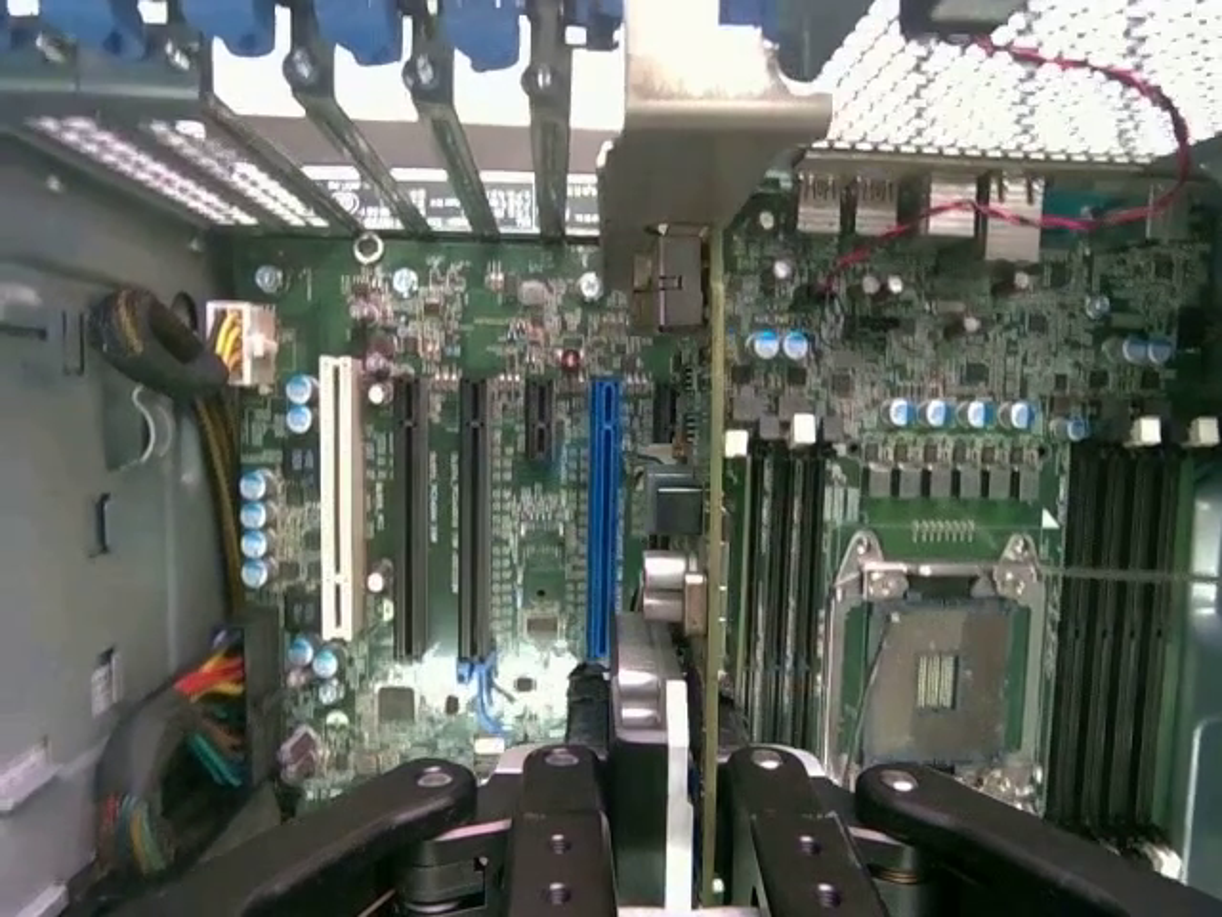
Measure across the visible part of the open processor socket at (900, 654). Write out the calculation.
Physical size ≈ 7.7 cm
Opposite edges: (825, 653), (1041, 657)
Size in pixels = √((1041 - 825)² + (657 - 653)²) = 216 px
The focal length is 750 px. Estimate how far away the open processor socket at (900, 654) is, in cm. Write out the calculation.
Distance from the camera = focal length · physical size / size in pixels = 750 · 7.7 / 216 = 26.7 cm
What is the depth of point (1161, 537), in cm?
25.4
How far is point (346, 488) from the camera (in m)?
0.227
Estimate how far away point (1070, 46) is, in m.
0.141
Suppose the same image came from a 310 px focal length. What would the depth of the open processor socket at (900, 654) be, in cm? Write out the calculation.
Distance from the camera = focal length · physical size / size in pixels = 310 · 7.7 / 216 = 11.1 cm
